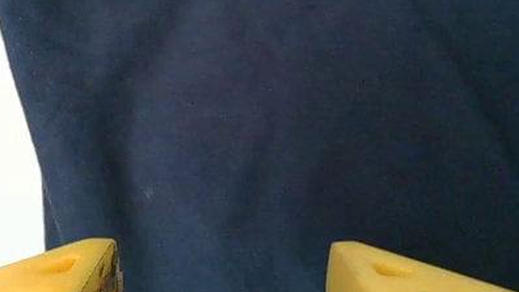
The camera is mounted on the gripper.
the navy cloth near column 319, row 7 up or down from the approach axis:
up
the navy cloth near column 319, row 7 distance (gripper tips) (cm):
7
